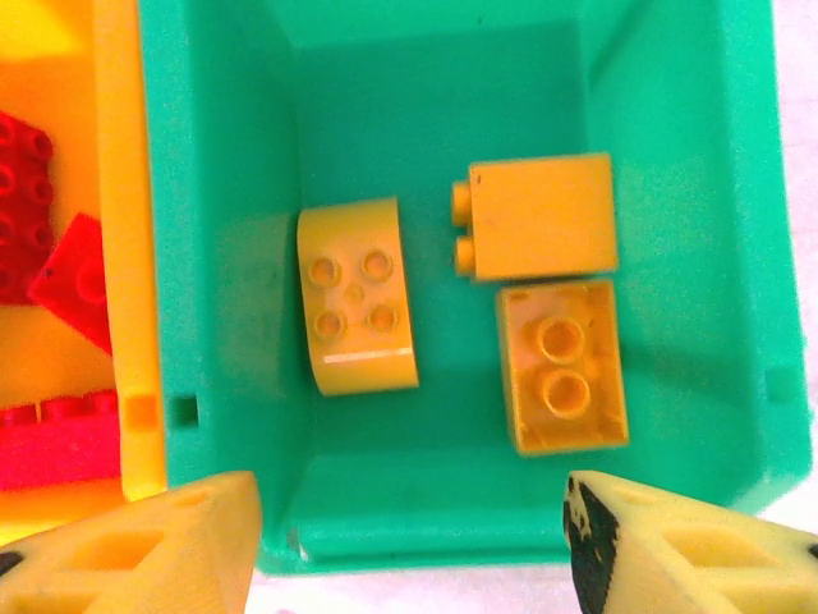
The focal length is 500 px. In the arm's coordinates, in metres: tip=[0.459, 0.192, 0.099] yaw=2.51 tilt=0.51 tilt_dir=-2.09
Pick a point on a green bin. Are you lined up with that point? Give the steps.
Green bin: at (230, 256)
Spot straight below the gripper: (425, 424)
Gap right in the image ≈ -0.041 m
Gap up in the image ≈ 0.048 m
Image right, in the arm's axes = (cos(yaw), sin(yaw)) = (cos(2.51), sin(2.51)) = (-0.807, 0.590)
Image up, in the arm's axes = (-sin(yaw), cos(yaw)) = (-0.590, -0.807)
Move = gap right × image right + gap up × image up = -0.041 × (-0.807, 0.590) + 0.048 × (-0.590, -0.807) = (0.005, -0.063) m
Target = tip + move = (0.459, 0.192) + (0.005, -0.063) = (0.464, 0.129) m
Distance to move = √(0.005² + (-0.063)²) = 0.063 m
Lined up (within 0.02 m)? 0.063 ≥ 0.02, so no
